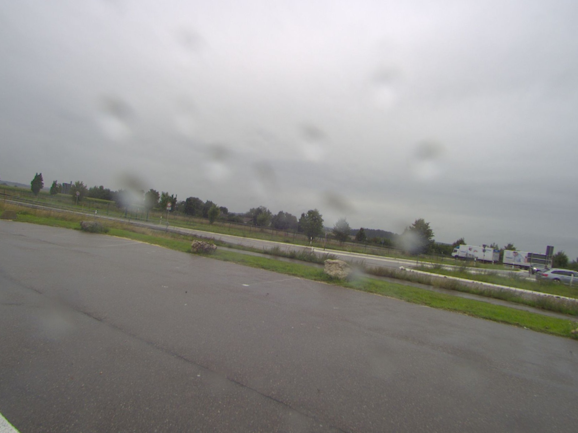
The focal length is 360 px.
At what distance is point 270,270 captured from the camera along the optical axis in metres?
11.3

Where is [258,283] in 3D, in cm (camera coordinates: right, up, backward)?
(-77, -159, -872)

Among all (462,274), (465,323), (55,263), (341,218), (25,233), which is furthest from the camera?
(341,218)

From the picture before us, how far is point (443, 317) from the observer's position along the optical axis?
7442 mm

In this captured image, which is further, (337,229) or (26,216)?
(337,229)

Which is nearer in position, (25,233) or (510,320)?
(510,320)

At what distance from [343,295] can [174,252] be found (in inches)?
279

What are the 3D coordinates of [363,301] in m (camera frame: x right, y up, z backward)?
(1.72, -1.87, -8.19)

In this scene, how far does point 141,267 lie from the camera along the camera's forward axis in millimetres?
8800

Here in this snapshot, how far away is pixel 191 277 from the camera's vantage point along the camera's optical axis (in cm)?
834

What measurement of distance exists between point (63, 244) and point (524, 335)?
494 inches

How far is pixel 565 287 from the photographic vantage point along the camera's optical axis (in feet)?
92.5

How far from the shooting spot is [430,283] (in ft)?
71.6

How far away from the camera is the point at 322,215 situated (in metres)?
48.9

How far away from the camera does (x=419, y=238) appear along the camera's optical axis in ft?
172

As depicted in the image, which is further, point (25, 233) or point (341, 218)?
point (341, 218)

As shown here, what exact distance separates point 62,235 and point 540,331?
1545 centimetres

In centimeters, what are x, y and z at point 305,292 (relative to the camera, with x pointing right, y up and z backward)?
(38, -171, -834)

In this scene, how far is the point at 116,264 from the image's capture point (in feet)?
29.0

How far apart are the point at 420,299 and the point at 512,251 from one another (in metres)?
75.4

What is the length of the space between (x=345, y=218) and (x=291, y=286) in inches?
2802

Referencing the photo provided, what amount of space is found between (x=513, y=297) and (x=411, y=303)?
14.2 metres

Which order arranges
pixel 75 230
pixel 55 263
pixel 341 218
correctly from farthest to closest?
pixel 341 218 > pixel 75 230 > pixel 55 263
